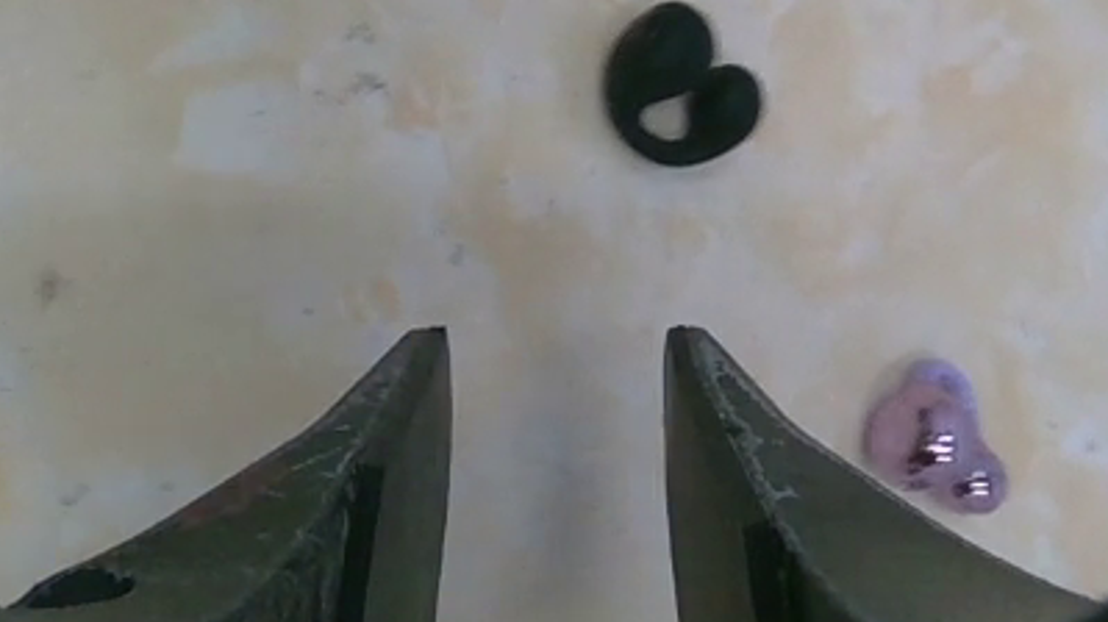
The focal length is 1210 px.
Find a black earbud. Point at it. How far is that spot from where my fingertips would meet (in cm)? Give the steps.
Where the fingertips would meet: pixel (557, 366), depth: about 14.9 cm
Black earbud: pixel (659, 65), depth: about 18.5 cm
Ahead = object depth - fingertip depth = 18.5 - 14.9 = 3.6 cm
Right of the fingertips: about 1.5 cm
Down from the fingertips: about -4.1 cm
Distance = sqrt(ahead^2 + right^2 + down^2) = sqrt(3.6^2 + 1.5^2 + (-4.1)^2) = 5.7 cm
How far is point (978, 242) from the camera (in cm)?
22.7
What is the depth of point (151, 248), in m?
0.158
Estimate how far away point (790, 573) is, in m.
0.079
